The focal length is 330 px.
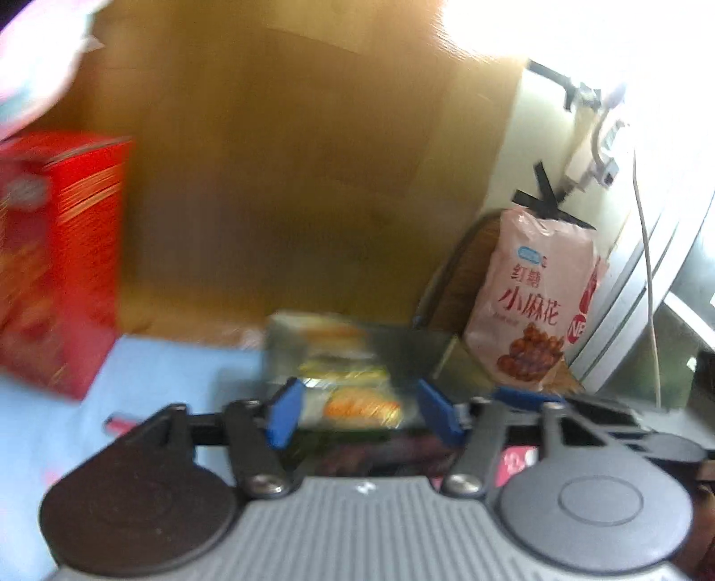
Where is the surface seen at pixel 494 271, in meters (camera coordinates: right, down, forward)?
(0.159, -0.043, 0.387)

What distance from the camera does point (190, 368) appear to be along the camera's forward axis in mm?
287

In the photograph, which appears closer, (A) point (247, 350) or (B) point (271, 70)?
(B) point (271, 70)

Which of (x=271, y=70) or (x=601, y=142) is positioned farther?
(x=601, y=142)

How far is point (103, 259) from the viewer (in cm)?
20.9

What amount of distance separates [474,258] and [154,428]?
40.2 centimetres

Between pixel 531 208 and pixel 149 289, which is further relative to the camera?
pixel 531 208

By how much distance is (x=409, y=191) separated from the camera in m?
0.320

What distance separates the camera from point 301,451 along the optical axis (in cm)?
19.8

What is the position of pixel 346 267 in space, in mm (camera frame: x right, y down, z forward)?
(-20, -43, 361)

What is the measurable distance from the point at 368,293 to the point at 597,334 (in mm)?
540

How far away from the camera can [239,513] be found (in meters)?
0.052

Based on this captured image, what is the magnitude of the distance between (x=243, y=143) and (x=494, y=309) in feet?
1.083

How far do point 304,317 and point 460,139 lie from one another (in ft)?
0.767

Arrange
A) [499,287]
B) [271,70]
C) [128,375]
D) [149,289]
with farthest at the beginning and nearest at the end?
[499,287] > [149,289] > [128,375] > [271,70]

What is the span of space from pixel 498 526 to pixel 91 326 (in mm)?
298

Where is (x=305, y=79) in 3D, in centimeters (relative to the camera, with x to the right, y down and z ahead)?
(-5.1, -19.3, 23.2)

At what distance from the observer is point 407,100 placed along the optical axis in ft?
0.864

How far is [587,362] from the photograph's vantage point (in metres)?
0.607

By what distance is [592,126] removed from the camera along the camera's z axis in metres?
0.342

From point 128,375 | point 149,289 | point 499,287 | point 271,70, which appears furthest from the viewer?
point 499,287

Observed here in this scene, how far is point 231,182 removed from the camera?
268 millimetres

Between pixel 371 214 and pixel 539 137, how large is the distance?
10.05 inches
